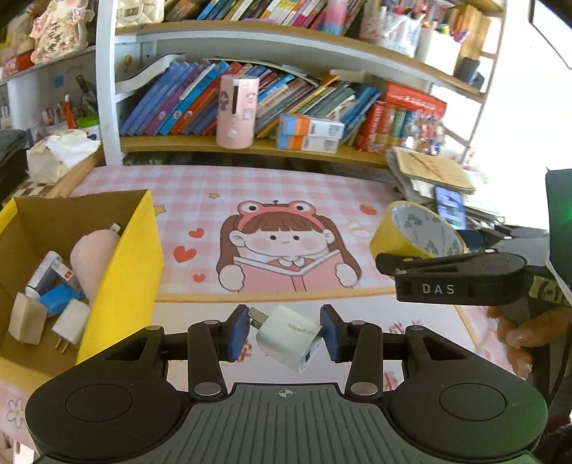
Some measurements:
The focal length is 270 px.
pixel <216, 173> depth (from camera): 53.9 centimetres
pixel <426, 69> depth (from camera): 45.3 centimetres
pixel <221, 54> depth (from camera): 59.3 centimetres
pixel <139, 229> depth (from camera): 23.4 centimetres
pixel <116, 95> depth (from camera): 43.3 centimetres
pixel <182, 203> depth (from camera): 44.4 centimetres
measured depth of pixel <116, 273>: 18.3 centimetres
